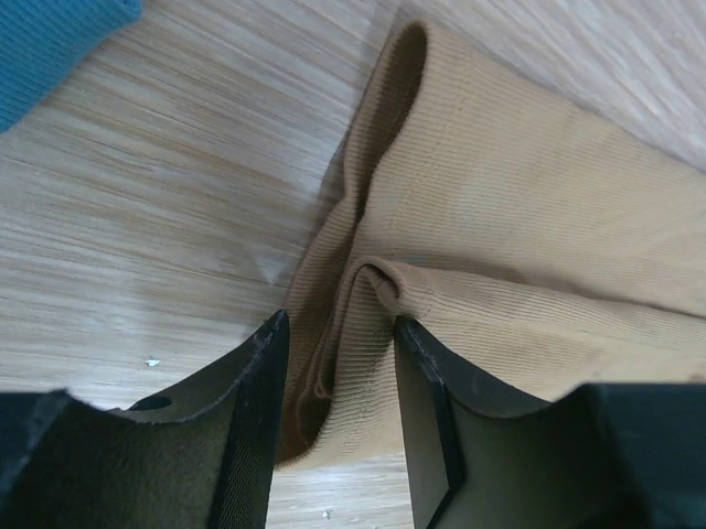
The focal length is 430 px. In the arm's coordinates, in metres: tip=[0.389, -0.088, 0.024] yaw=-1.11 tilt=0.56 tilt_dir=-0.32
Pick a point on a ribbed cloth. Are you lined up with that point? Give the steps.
Ribbed cloth: at (47, 35)
Where the gripper would land: (344, 319)
Gap right in the picture ≈ -0.062 m
Gap up in the picture ≈ 0.087 m
Picture right, in the arm's axes = (cos(yaw), sin(yaw)) = (cos(-1.11), sin(-1.11)) = (0.445, -0.896)
Picture up, in the arm's axes = (-sin(yaw), cos(yaw)) = (0.896, 0.445)
Move = gap right * picture right + gap up * picture up = -0.062 * (0.445, -0.896) + 0.087 * (0.896, 0.445) = (0.050, 0.094) m
Target = tip + move = (0.389, -0.088) + (0.050, 0.094) = (0.439, 0.006) m
Length of the move = sqrt(0.050^2 + 0.094^2) = 0.106 m
Lined up (within 0.02 m)? 0.106 >= 0.02, so no
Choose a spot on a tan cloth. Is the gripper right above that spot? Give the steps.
Tan cloth: at (501, 217)
Where the gripper would land: (344, 319)
Gap right in the picture ≈ 0.071 m
Gap up in the picture ≈ 0.024 m
Picture right, in the arm's axes = (cos(yaw), sin(yaw)) = (cos(-1.11), sin(-1.11)) = (0.445, -0.896)
Picture up, in the arm's axes = (-sin(yaw), cos(yaw)) = (0.896, 0.445)
Move = gap right * picture right + gap up * picture up = 0.071 * (0.445, -0.896) + 0.024 * (0.896, 0.445) = (0.053, -0.053) m
Target = tip + move = (0.389, -0.088) + (0.053, -0.053) = (0.442, -0.141) m
Length of the move = sqrt(0.053^2 + (-0.053)^2) = 0.075 m
Lined up (within 0.02 m)? 0.075 >= 0.02, so no
